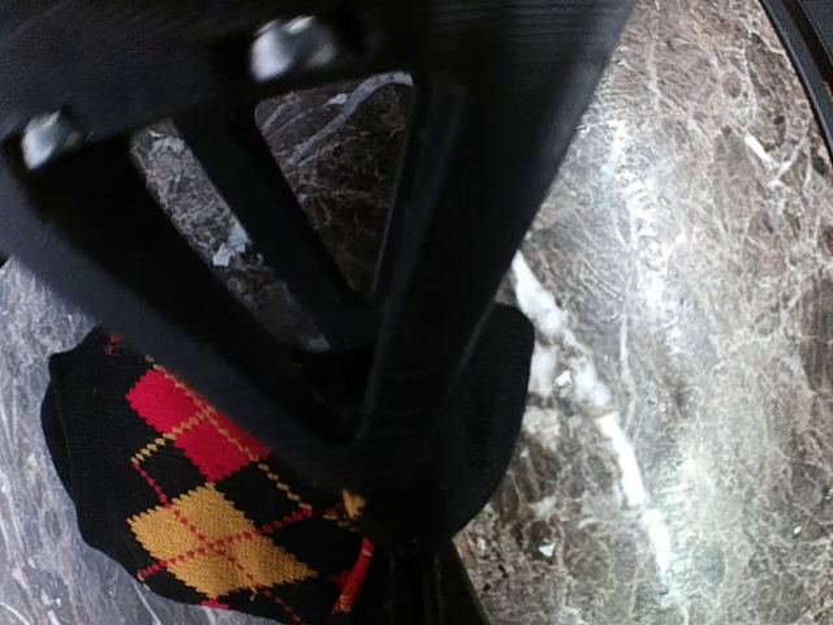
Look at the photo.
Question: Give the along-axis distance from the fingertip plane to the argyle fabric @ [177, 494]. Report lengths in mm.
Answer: Still 14 mm.

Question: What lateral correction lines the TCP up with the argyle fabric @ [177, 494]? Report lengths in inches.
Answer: Something like 2.5 in left.

